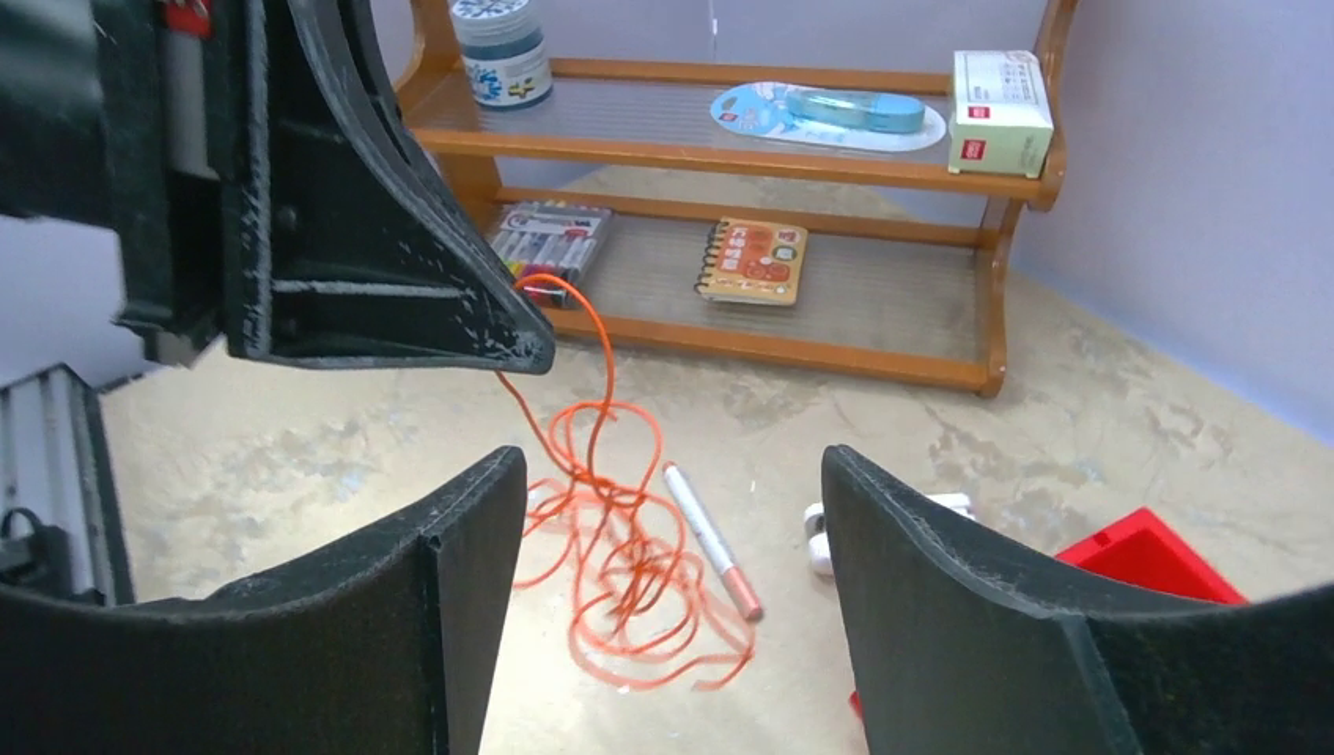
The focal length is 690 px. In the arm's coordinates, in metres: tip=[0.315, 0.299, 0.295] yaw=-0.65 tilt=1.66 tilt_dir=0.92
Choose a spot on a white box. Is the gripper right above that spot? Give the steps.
White box: pixel (1002, 126)
Going straight down, the gripper lands: below the picture
Offset right in the picture ≈ 0.186 m
Offset up in the picture ≈ 0.299 m
Picture right, in the arm's axes = (cos(yaw), sin(yaw)) = (cos(-0.65), sin(-0.65)) = (0.796, -0.605)
Picture up, in the arm's axes = (-sin(yaw), cos(yaw)) = (0.605, 0.796)
Move = offset right × picture right + offset up × picture up = 0.186 × (0.796, -0.605) + 0.299 × (0.605, 0.796) = (0.329, 0.125) m
New position = tip + move = (0.315, 0.299) + (0.329, 0.125) = (0.644, 0.424) m
Length of the move = √(0.329² + 0.125²) = 0.352 m
Lined up (within 0.02 m)? 0.352 ≥ 0.02, so no
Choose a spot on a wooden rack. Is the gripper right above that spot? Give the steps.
Wooden rack: pixel (845, 326)
Going straight down, the gripper lands: below the picture
Offset right in the picture ≈ 0.113 m
Offset up in the picture ≈ 0.337 m
Picture right, in the arm's axes = (cos(yaw), sin(yaw)) = (cos(-0.65), sin(-0.65)) = (0.796, -0.605)
Picture up, in the arm's axes = (-sin(yaw), cos(yaw)) = (0.605, 0.796)
Move = offset right × picture right + offset up × picture up = 0.113 × (0.796, -0.605) + 0.337 × (0.605, 0.796) = (0.294, 0.200) m
New position = tip + move = (0.315, 0.299) + (0.294, 0.200) = (0.609, 0.499) m
Length of the move = √(0.294² + 0.200²) = 0.356 m
Lined up (within 0.02 m)? 0.356 ≥ 0.02, so no
